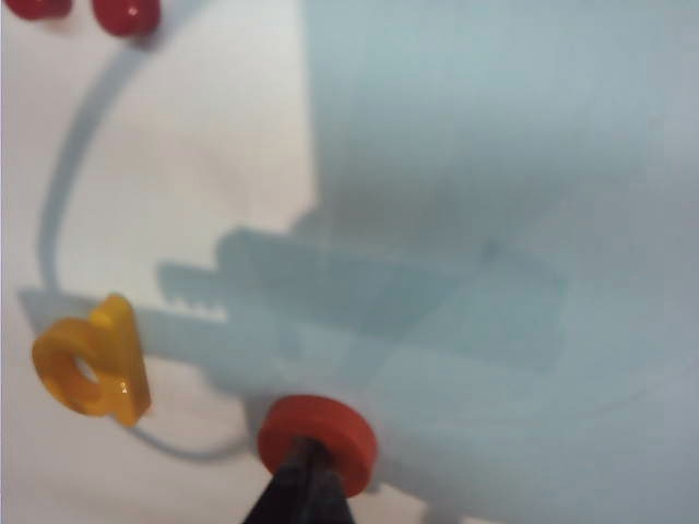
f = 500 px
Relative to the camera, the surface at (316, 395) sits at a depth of 9.8 cm.
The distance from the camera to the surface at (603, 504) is 9.7 cm.
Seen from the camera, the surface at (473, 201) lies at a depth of 7.1 cm.
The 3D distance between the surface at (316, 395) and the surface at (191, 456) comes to 4.2 cm.
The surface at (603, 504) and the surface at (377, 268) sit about 6.6 cm from each other.
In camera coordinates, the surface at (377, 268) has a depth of 8.0 cm.
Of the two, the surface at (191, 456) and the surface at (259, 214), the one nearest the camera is the surface at (259, 214).
